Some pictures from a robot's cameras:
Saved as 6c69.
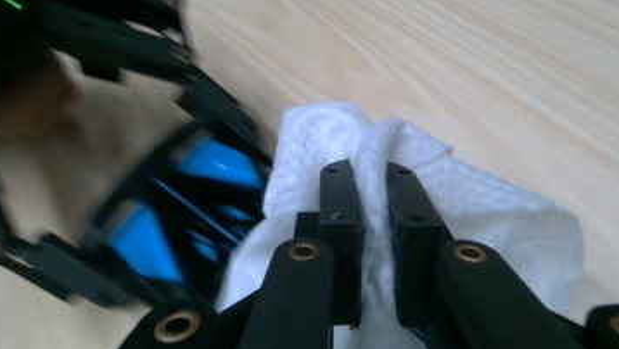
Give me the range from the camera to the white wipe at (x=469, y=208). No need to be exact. 10 cm from the camera.
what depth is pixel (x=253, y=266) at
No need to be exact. 9 cm, roughly.
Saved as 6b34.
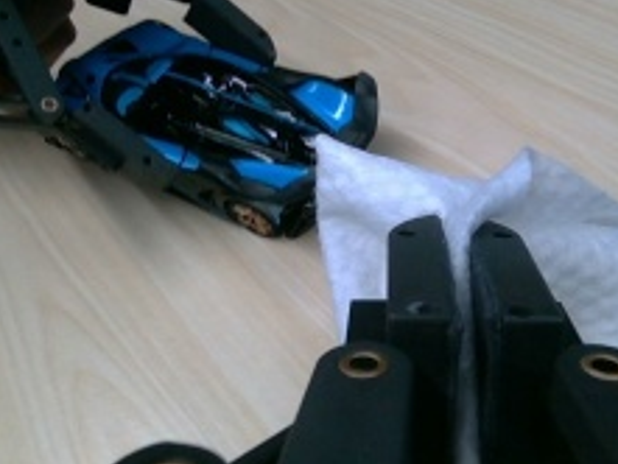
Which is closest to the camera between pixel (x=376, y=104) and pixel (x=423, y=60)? Should be pixel (x=376, y=104).
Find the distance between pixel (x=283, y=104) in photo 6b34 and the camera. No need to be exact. Approximately 24 cm.
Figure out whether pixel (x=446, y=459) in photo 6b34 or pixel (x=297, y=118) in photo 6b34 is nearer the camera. Pixel (x=446, y=459) in photo 6b34, by the look of it.
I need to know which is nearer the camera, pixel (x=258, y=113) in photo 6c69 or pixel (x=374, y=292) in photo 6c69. Should be pixel (x=374, y=292) in photo 6c69.
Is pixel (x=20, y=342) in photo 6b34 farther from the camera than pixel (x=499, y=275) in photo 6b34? yes
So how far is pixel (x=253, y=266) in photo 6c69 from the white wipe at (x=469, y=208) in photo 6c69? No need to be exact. About 6 cm, straight-line.
